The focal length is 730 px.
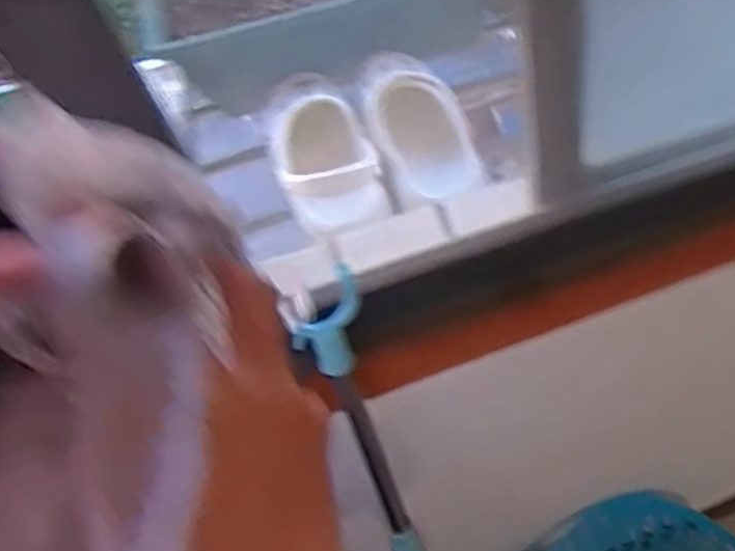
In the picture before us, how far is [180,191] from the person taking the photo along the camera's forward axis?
0.831ft

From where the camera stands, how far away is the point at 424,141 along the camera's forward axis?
920 millimetres

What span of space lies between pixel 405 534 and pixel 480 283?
0.290 m

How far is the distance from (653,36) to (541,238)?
178 mm

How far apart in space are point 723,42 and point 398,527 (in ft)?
1.761

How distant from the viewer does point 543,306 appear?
63.4cm

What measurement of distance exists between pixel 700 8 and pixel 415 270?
290 mm

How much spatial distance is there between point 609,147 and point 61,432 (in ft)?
1.568

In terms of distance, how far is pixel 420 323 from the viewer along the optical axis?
615 millimetres

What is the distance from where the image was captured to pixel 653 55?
0.516 m

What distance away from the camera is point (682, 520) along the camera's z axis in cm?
116.2

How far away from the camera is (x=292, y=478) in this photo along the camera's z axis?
23.0 cm

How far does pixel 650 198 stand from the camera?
56.5 cm

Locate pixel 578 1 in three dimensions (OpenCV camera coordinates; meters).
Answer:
(0.141, -0.182, 0.457)

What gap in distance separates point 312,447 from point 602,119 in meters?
0.408

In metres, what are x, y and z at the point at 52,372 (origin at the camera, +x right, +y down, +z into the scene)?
(-0.075, 0.023, 0.203)

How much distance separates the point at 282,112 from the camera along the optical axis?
849 mm

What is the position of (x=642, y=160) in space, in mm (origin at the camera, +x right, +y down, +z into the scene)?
(234, -98, 582)
